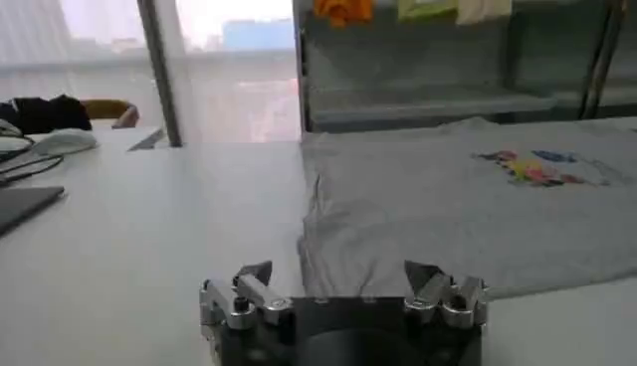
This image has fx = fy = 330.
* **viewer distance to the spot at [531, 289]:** 0.24 m
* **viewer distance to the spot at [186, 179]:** 0.47 m
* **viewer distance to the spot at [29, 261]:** 0.30 m
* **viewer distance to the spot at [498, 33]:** 1.43 m
